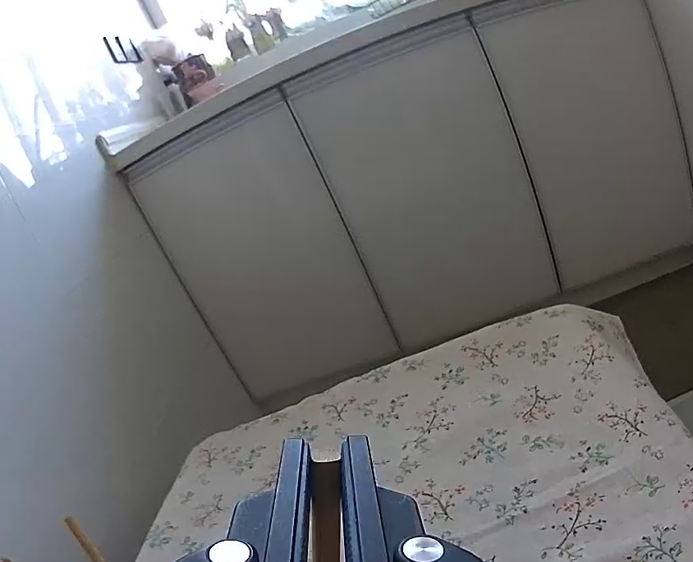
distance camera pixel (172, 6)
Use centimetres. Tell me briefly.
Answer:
Relative to the camera, pixel (172, 6) sits at a depth of 148 cm.
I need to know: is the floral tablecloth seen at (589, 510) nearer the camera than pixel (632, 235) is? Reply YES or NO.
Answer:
YES
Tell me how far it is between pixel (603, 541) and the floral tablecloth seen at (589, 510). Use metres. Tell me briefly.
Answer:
The estimated distance from the floral tablecloth seen at (589, 510) to pixel (603, 541) is 0.04 m.
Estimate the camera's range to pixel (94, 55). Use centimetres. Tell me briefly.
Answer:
Relative to the camera, pixel (94, 55) sits at a depth of 107 cm.
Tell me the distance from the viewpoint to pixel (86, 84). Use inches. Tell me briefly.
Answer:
Along the camera's viewing axis, pixel (86, 84) is 40 in out.
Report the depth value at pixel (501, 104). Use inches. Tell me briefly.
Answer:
The estimated depth of pixel (501, 104) from the camera is 37 in.
